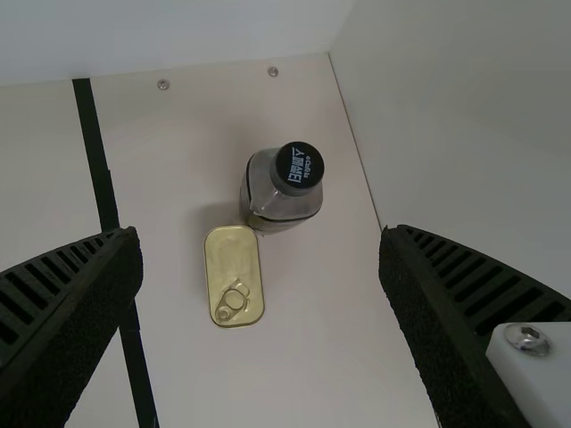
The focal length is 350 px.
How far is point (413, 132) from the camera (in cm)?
36.1
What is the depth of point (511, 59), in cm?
24.7
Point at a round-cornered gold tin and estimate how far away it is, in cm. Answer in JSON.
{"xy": [230, 247], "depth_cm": 35.6}
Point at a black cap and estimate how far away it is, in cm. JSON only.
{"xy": [298, 162], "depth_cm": 26.4}
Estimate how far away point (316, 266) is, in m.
0.421
